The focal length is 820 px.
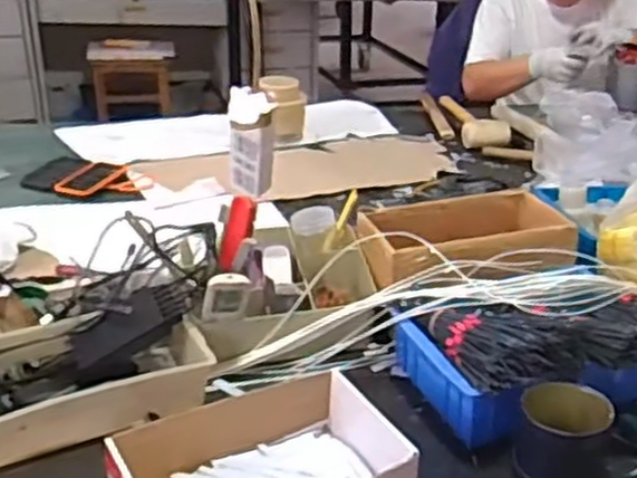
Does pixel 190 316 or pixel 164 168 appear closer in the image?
pixel 190 316

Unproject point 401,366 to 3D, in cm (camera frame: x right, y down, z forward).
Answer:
(10.5, 16.0, 102.6)

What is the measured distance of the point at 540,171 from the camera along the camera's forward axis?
1595 mm

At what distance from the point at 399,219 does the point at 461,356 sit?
300 mm

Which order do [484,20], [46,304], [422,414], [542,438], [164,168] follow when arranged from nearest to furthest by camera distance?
[542,438], [422,414], [46,304], [164,168], [484,20]

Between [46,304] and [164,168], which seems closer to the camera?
[46,304]

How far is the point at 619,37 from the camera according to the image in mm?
2257

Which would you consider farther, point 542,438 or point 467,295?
point 467,295

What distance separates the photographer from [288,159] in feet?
5.547

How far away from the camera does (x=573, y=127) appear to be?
5.773 ft

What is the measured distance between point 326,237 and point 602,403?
418mm

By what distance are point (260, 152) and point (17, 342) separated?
15.28 inches

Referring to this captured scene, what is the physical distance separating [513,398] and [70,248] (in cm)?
76.5

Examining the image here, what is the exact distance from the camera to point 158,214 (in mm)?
1489

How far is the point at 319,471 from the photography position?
836 mm

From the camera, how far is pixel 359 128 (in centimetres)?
192.8

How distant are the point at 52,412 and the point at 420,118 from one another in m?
1.397

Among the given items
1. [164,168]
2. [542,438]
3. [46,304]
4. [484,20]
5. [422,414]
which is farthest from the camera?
[484,20]

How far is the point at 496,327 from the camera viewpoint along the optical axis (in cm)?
89.7

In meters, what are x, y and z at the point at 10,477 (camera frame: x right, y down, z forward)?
(-0.299, 0.236, 0.867)

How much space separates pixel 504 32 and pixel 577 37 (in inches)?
9.01

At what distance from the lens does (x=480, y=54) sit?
240.3cm

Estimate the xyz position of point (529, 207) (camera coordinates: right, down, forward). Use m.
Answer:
(0.311, -0.047, 1.185)
